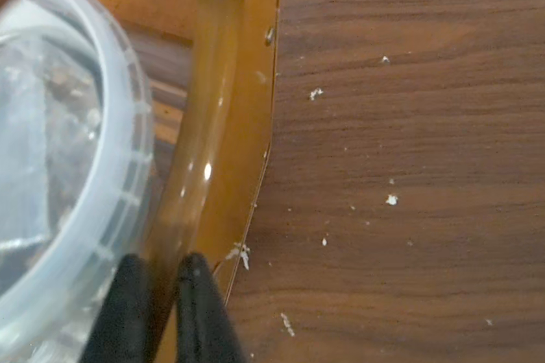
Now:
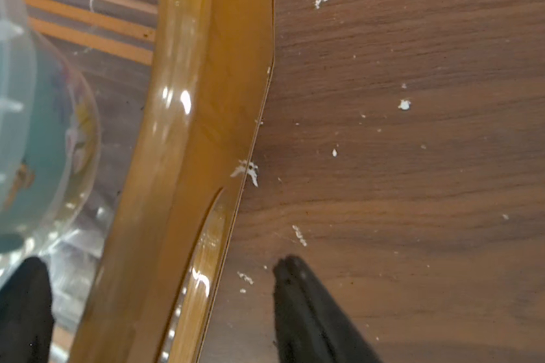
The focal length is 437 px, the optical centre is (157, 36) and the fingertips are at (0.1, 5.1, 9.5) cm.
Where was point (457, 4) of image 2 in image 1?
[441, 108]
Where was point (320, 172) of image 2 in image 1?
[310, 260]
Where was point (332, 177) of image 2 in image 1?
[321, 266]
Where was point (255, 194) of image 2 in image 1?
[246, 278]
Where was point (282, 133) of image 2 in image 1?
[275, 218]
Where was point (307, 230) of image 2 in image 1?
[295, 319]
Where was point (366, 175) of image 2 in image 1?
[354, 267]
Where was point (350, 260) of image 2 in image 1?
[337, 355]
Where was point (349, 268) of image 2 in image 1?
out of view
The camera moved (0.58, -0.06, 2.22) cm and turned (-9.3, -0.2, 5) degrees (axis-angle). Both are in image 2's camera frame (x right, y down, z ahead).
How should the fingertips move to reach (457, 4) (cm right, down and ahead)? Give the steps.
Match in image 1: (441, 108)
Lens distortion: small, but non-square pixels can throw off triangulation
Depth ~ 25.0 cm
Right of the camera = (x - centre x) * depth / focal length = (457 - 157) * 25.0 / 437 = 17.2 cm
Down from the camera = (y - centre y) * depth / focal length = (4 - 36) * 25.0 / 437 = -1.8 cm
Offset = (right, down, depth) - fingertips = (17.2, -1.8, 25.0) - (0.1, 5.1, 9.5) = (17.1, -6.9, 15.5) cm
Between the fingers? no
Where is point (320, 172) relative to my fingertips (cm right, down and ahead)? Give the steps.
Match in image 1: (310, 260)
Lens distortion: small
Without the rotation = (310, 260) rotated by (9.3, 0.2, -5) degrees = (317, 164)
Shift in y = 164 - 172 = -8 px, too small to triangulate
Depth ~ 23.8 cm
Right of the camera ~ 8.9 cm
Down from the camera ~ 7.0 cm
Offset = (right, down, depth) - fingertips = (8.9, 7.0, 23.8) - (0.1, 5.1, 9.5) = (8.8, 1.9, 14.3) cm
Between the fingers? no
